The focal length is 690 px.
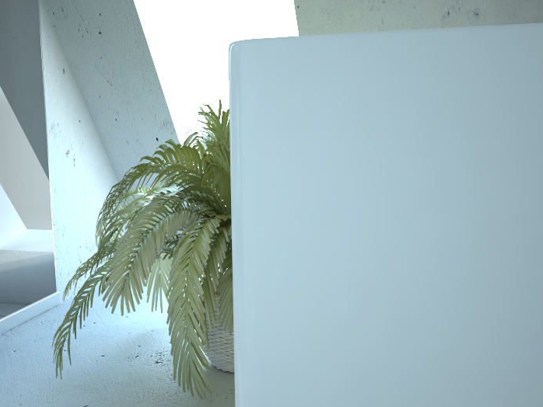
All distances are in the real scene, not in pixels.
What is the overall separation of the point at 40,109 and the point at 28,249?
60 cm

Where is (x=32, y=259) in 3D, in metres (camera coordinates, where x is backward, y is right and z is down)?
(-2.87, -1.01, 0.24)

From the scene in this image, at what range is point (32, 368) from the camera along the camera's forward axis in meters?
2.31

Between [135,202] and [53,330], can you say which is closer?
[135,202]

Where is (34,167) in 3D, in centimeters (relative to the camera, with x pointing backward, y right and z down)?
(-287, -100, -15)

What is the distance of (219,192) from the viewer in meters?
2.18

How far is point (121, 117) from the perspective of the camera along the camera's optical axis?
3296 mm

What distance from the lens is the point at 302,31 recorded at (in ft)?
9.13

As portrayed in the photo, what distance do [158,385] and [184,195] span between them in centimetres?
61

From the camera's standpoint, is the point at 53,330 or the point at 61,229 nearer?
the point at 53,330

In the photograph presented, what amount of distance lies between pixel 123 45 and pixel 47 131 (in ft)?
1.64

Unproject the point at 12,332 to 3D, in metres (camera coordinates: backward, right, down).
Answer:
(-2.68, -1.03, 0.52)

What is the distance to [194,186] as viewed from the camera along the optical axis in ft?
7.13

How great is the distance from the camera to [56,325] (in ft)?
9.09

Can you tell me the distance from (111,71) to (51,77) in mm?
270

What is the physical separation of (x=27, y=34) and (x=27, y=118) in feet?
1.13

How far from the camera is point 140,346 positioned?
2.52 metres

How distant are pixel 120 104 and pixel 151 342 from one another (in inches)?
48.2

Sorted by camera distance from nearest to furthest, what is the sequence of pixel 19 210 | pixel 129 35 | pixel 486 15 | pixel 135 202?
pixel 135 202, pixel 486 15, pixel 19 210, pixel 129 35

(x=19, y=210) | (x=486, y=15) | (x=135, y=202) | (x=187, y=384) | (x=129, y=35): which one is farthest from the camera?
(x=129, y=35)

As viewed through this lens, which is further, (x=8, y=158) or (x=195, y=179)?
(x=8, y=158)

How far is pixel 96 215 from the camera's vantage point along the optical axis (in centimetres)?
340

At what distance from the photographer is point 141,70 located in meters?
3.07
